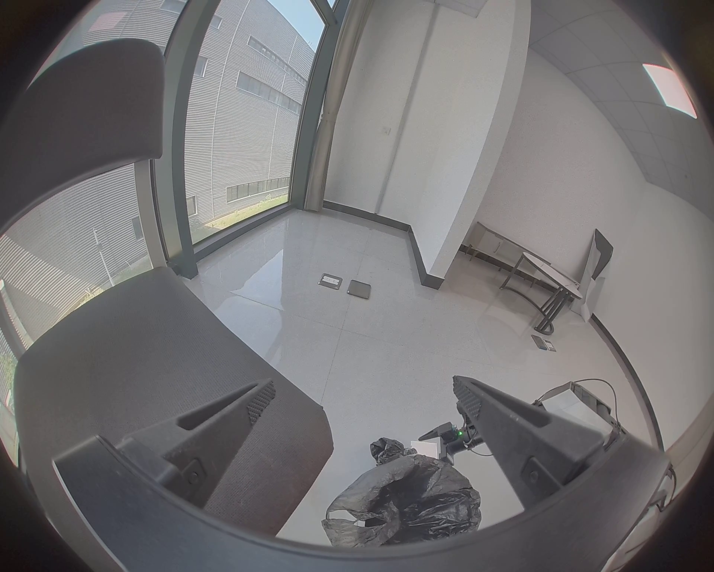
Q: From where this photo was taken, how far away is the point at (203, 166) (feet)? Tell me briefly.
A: 2.5 feet, roughly.
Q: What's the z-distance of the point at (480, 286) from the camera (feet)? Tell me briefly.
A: 5.1 feet or so.
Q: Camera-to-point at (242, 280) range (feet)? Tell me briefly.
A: It's roughly 2.9 feet from the lens.
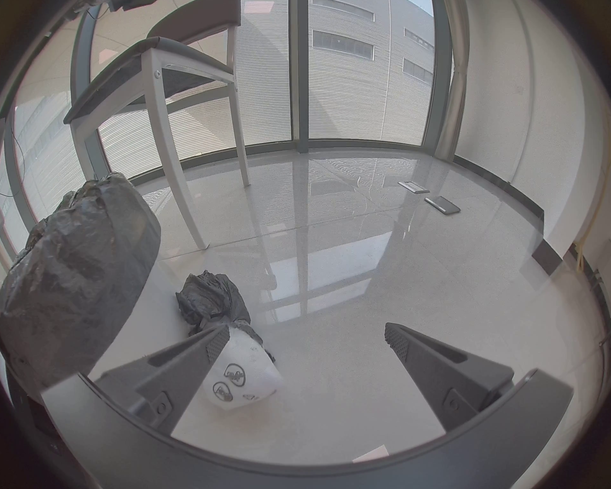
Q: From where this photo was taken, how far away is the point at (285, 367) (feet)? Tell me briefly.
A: 0.6 feet, roughly.
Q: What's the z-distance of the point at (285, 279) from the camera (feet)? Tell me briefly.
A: 1.0 feet or so.
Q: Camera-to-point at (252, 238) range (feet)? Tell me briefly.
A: It's roughly 1.3 feet from the lens.
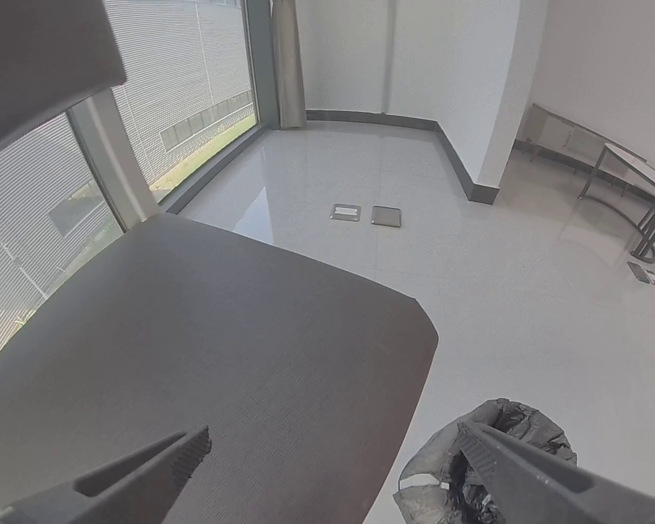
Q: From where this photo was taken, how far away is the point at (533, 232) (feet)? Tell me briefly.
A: 3.5 feet, roughly.
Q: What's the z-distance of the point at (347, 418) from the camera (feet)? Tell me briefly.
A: 0.5 feet or so.
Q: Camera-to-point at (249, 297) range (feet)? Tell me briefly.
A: It's roughly 0.7 feet from the lens.
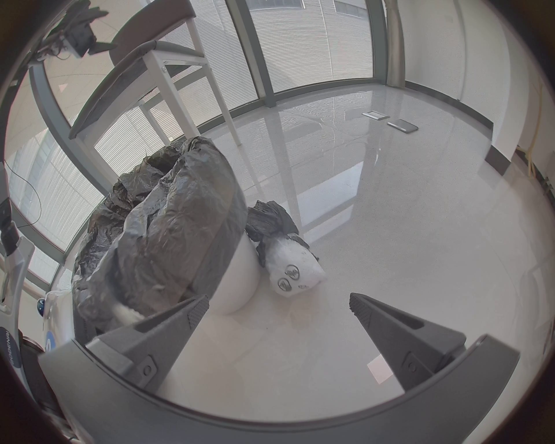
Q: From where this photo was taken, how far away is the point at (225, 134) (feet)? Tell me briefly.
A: 2.6 feet, roughly.
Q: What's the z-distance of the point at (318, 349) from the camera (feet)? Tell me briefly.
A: 0.6 feet or so.
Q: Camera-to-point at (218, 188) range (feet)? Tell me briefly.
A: It's roughly 0.4 feet from the lens.
